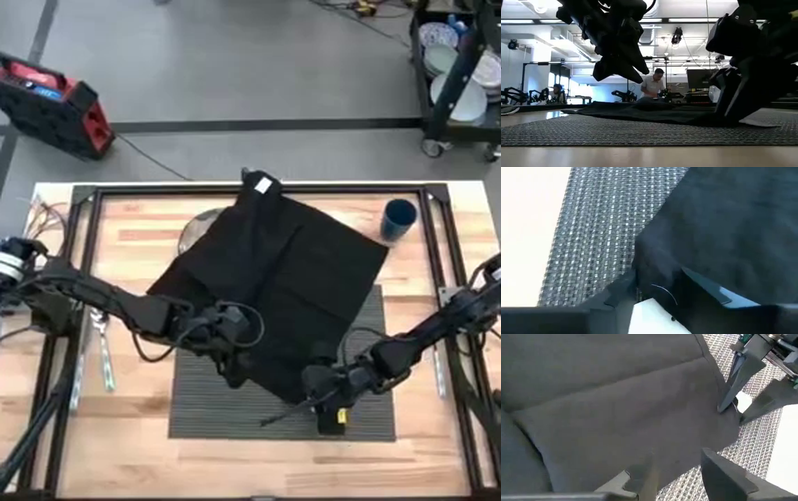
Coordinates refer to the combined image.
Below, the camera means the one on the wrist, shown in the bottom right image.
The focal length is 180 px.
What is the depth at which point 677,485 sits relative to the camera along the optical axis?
0.598 ft

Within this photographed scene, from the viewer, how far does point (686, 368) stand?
0.724 ft

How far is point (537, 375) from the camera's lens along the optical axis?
0.546 feet

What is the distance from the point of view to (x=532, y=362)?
0.17m

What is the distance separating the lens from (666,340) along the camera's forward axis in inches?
8.73

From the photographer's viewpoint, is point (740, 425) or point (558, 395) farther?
point (740, 425)

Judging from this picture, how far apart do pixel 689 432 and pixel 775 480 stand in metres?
0.15

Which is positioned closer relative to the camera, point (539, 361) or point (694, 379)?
point (539, 361)

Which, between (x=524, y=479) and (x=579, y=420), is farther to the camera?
(x=579, y=420)

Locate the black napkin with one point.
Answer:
(611, 404)

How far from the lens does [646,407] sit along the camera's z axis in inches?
7.70

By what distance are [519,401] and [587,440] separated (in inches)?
2.42

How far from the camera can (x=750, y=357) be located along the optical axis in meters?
0.18

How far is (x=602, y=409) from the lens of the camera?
0.591 ft

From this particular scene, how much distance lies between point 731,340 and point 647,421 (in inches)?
7.57

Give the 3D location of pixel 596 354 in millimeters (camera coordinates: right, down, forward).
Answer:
(-53, -64, 192)

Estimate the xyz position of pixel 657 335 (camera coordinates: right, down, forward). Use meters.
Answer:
(0.010, -0.099, 0.222)

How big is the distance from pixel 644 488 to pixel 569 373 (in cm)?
15.1
